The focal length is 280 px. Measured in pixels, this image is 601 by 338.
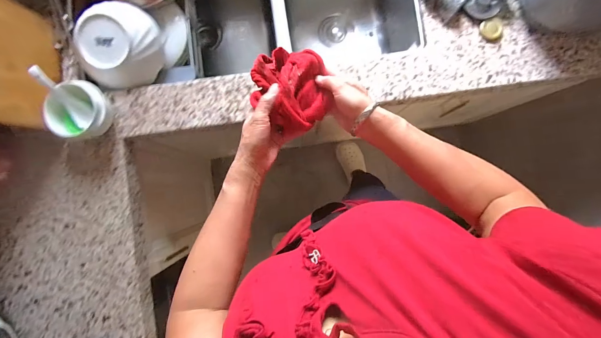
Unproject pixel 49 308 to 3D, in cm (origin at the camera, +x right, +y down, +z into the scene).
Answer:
(-52.8, 29.4, 58.8)

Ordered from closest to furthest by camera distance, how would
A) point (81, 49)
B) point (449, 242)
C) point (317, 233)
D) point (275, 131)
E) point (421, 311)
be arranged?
point (421, 311)
point (449, 242)
point (317, 233)
point (275, 131)
point (81, 49)

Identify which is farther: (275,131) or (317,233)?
(275,131)

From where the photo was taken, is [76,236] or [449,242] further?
[76,236]

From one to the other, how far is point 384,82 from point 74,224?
0.74m

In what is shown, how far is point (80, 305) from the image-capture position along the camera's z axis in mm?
586

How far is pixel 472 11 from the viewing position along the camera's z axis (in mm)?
633

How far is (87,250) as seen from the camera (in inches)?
23.43

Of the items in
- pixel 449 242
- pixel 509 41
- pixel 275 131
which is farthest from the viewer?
pixel 509 41

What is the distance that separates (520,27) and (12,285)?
4.037 feet

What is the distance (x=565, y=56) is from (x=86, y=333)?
47.61 inches

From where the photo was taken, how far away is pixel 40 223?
594mm

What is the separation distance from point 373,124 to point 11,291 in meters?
0.79

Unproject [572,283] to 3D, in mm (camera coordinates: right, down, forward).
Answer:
(174, 73, 179)

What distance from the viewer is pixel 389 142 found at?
0.39 metres

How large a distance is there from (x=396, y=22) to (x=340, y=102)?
1.774 ft

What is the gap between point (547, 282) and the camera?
0.19 meters

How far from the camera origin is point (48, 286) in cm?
58.8

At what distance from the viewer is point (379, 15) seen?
2.777 feet

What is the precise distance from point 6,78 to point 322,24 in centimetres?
75.5

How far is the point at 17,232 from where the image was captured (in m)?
0.60

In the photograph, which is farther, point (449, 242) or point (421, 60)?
point (421, 60)

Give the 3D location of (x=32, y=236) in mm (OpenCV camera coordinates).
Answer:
(-575, 144, 600)
